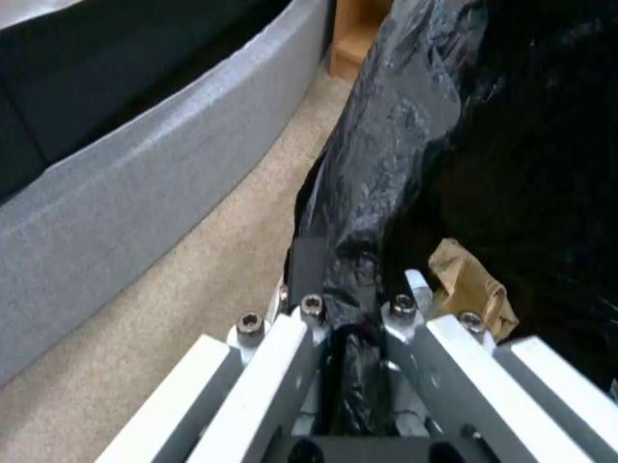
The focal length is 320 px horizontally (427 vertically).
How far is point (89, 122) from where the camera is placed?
1.298 ft

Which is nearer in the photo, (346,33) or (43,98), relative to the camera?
(43,98)

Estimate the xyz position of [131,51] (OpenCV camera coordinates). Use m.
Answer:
(-0.235, -0.176, 0.407)

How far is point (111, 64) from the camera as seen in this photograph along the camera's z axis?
15.35 inches

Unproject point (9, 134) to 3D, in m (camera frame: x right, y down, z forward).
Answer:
(-0.320, -0.076, 0.328)

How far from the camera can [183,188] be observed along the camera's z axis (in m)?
0.53

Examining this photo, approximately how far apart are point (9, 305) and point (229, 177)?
1.149 feet

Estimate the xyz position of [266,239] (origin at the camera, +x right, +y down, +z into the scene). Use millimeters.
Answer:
(-82, 13, 594)

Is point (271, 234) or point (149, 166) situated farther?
point (271, 234)

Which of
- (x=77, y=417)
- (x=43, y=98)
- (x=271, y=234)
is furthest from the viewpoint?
(x=271, y=234)

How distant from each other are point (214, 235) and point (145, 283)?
0.432ft

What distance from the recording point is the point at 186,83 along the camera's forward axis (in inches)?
19.54

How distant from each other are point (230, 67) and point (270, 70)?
0.304 feet

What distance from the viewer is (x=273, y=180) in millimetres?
673

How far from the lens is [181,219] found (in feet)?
1.80

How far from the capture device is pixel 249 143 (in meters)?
0.63

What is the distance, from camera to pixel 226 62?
54.6cm

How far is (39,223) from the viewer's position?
367mm

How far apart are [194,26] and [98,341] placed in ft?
1.27

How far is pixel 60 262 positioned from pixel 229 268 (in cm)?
23.9

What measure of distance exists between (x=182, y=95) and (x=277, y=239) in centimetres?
24.6

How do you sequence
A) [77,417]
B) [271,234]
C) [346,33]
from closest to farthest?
[77,417] < [271,234] < [346,33]

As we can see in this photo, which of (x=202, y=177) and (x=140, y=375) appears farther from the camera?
(x=202, y=177)
